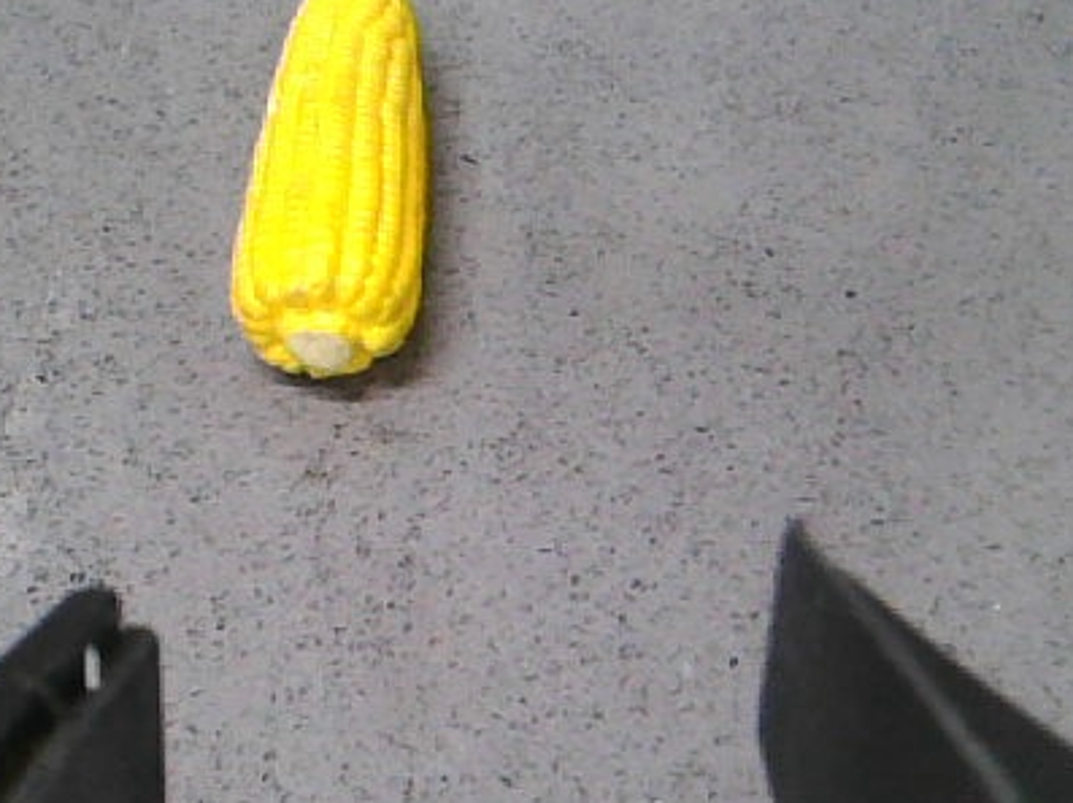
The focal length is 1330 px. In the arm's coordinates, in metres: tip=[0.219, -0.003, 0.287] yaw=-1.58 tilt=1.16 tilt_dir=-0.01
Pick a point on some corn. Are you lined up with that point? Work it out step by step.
Corn: pixel (333, 220)
Spot straight below the gripper: below the image
Offset right in the image ≈ -0.030 m
Offset up in the image ≈ 0.208 m
Image right, in the arm's axes = (cos(yaw), sin(yaw)) = (cos(-1.58), sin(-1.58)) = (-0.009, -1.000)
Image up, in the arm's axes = (-sin(yaw), cos(yaw)) = (1.000, -0.009)
Move = offset right × image right + offset up × image up = -0.030 × (-0.009, -1.000) + 0.208 × (1.000, -0.009) = (0.208, 0.028) m
Goal = tip + move = (0.219, -0.003) + (0.208, 0.028) = (0.427, 0.025) m
Length of the move = √(0.208² + 0.028²) = 0.210 m
Lined up (within 0.02 m)? 0.210 ≥ 0.02, so no
